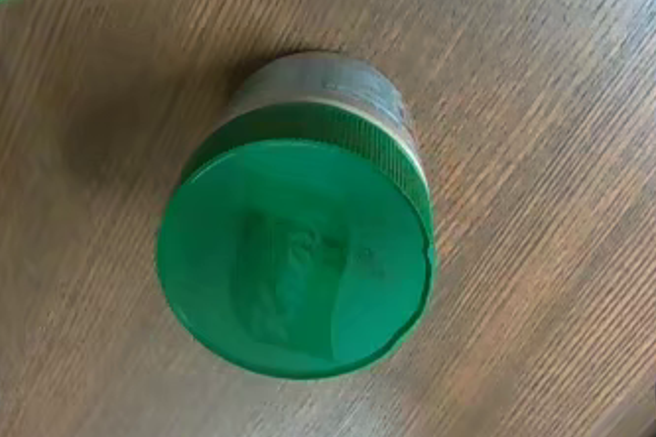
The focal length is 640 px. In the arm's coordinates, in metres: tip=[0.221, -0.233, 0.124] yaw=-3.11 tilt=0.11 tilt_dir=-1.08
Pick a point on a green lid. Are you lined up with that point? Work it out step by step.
Green lid: at (296, 254)
Going straight down, the gripper lands at: (344, 209)
Gap right in the image ≈ -0.011 m
Gap up in the image ≈ -0.013 m
Image right, in the arm's axes = (cos(yaw), sin(yaw)) = (cos(-3.11), sin(-3.11)) = (-1.000, -0.032)
Image up, in the arm's axes = (-sin(yaw), cos(yaw)) = (0.032, -1.000)
Move = gap right × image right + gap up × image up = -0.011 × (-1.000, -0.032) + (-0.013) × (0.032, -1.000) = (0.011, 0.013) m
Target = tip + move = (0.221, -0.233) + (0.011, 0.013) = (0.232, -0.220) m
Length of the move = √(0.011² + 0.013²) = 0.017 m
Lined up (within 0.02 m)? 0.017 < 0.02, so yes
